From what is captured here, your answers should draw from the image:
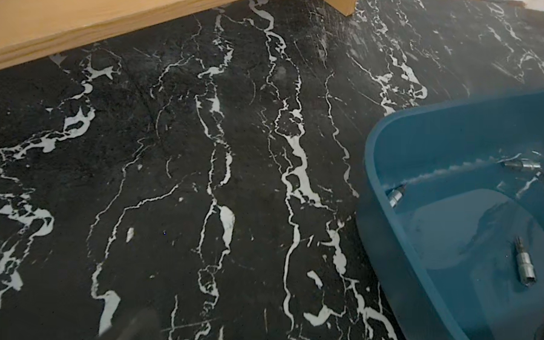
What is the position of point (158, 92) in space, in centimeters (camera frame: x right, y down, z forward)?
(-8.5, -5.9, 33.6)

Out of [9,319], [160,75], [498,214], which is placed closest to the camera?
[9,319]

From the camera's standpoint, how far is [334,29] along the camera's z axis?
42.5 cm

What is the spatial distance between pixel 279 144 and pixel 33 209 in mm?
151

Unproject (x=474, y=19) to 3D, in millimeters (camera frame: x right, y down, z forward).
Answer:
(273, -189, 489)

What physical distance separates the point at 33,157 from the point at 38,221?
0.149 ft

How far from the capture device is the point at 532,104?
0.30 m

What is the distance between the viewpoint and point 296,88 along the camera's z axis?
36.1 cm

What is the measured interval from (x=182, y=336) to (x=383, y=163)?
0.15 meters

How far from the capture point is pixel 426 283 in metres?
0.19

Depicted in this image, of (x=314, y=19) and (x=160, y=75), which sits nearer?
(x=160, y=75)

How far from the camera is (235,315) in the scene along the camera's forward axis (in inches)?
9.56

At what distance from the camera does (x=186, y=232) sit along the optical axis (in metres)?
0.27

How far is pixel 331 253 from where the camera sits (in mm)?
269

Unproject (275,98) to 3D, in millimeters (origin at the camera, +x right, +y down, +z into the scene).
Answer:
(4, -58, 348)

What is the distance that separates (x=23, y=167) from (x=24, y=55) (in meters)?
0.07

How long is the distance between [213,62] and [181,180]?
121 mm

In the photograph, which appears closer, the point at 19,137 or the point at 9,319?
the point at 9,319

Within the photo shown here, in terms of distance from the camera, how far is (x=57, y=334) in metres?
0.23

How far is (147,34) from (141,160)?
0.13 metres

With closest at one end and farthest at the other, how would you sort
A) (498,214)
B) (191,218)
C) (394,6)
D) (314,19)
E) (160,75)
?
(191,218) < (498,214) < (160,75) < (314,19) < (394,6)

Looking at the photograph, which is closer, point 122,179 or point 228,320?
point 228,320

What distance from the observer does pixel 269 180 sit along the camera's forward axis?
0.30 metres
